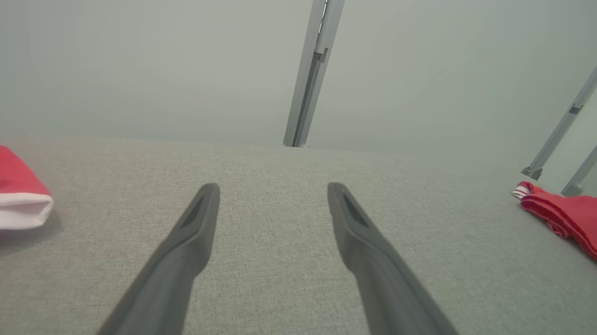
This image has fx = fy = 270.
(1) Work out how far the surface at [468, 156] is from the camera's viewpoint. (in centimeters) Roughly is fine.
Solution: 97cm
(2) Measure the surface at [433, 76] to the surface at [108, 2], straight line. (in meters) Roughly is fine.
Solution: 0.81m
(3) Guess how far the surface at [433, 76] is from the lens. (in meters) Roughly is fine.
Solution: 0.79m
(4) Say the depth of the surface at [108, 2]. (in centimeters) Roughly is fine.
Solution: 49cm
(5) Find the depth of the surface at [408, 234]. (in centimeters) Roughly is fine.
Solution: 29cm
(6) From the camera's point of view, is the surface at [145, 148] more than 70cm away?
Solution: Nope
